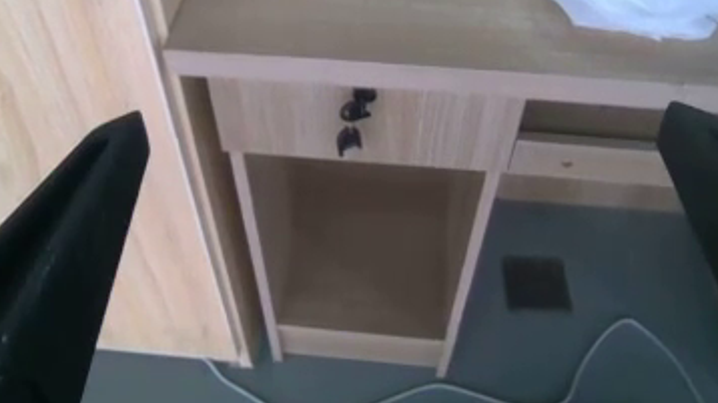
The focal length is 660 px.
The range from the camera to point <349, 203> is 1.043m.
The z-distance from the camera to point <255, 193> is 0.708m.
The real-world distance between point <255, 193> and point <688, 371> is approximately 0.729m.
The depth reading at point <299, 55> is 0.510m.
